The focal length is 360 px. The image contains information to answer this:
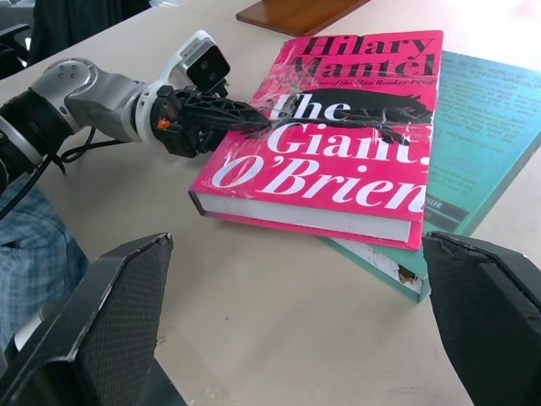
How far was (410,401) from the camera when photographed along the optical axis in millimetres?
174

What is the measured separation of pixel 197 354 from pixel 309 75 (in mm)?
231

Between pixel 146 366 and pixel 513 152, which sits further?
pixel 513 152

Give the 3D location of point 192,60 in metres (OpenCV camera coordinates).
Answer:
(-0.069, -0.126, 0.318)

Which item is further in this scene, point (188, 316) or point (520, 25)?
point (520, 25)

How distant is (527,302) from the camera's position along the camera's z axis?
6.5 centimetres

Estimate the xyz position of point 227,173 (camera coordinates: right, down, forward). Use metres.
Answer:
(-0.030, -0.020, 0.248)

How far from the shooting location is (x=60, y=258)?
2.197 feet

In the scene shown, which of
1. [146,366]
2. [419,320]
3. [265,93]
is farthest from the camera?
[265,93]

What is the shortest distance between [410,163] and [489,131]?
8.2 centimetres

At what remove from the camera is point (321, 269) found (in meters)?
0.237

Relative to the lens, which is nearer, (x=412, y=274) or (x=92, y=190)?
(x=412, y=274)

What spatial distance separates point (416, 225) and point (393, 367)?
0.251 feet

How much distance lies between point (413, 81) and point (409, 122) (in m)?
0.048

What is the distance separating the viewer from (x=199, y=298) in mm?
245

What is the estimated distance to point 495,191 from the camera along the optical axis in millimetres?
224

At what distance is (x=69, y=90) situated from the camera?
320mm

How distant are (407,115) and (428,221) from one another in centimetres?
7.8

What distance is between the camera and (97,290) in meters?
0.066

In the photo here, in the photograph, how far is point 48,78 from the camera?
0.322 metres

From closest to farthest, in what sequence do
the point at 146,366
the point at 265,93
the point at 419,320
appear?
1. the point at 146,366
2. the point at 419,320
3. the point at 265,93

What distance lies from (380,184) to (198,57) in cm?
20.6

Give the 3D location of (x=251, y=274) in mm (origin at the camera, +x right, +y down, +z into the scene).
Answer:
(-13, 49, 248)
